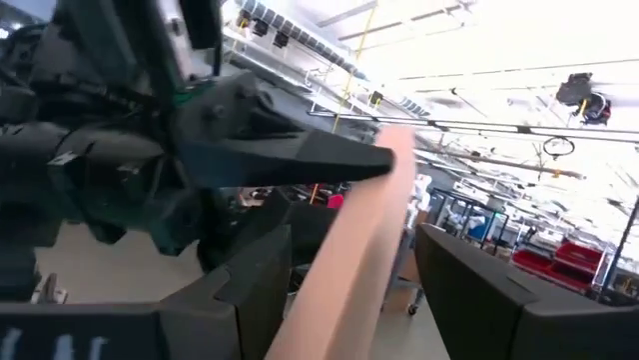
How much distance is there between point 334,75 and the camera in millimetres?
5238

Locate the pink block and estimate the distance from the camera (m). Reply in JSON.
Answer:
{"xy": [364, 240], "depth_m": 0.096}

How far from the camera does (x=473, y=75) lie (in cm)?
425.2

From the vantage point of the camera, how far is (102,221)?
155 millimetres

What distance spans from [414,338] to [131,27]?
353.4 centimetres

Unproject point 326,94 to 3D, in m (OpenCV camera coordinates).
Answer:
(0.093, -1.442, 5.359)

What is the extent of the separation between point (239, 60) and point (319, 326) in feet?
17.01

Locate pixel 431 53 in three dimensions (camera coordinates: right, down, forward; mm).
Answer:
(1421, -1648, 4144)

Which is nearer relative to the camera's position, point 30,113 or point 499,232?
point 30,113

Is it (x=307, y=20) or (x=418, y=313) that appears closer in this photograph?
(x=418, y=313)

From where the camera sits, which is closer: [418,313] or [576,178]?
[418,313]

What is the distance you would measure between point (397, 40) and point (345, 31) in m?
0.75

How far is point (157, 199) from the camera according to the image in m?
0.14

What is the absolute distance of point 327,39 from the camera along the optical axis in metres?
4.58

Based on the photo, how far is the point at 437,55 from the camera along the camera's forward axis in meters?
4.12

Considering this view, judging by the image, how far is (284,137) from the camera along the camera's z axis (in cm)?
13.2

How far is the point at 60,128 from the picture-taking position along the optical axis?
0.537 feet

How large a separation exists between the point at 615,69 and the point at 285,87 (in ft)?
13.32
